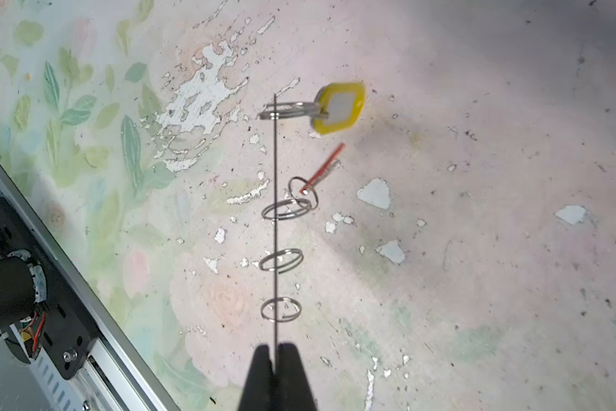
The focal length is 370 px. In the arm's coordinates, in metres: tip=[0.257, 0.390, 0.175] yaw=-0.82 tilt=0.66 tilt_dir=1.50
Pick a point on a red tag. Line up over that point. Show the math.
Red tag: at (325, 165)
Where the gripper would land: (382, 236)
Error right in the picture ~ -0.037 m
Error up in the picture ~ 0.041 m
Picture right, in the arm's axes = (cos(yaw), sin(yaw)) = (cos(-0.82), sin(-0.82)) = (0.682, -0.731)
Picture up, in the arm's axes = (-sin(yaw), cos(yaw)) = (0.731, 0.682)
Move = error right * picture right + error up * picture up = -0.037 * (0.682, -0.731) + 0.041 * (0.731, 0.682) = (0.005, 0.055) m
Goal = tip + move = (0.257, 0.390) + (0.005, 0.055) = (0.262, 0.445) m
Length of the move = sqrt(0.005**2 + 0.055**2) = 0.055 m
Already lined up (within 0.02 m)? 0.055 >= 0.02, so no
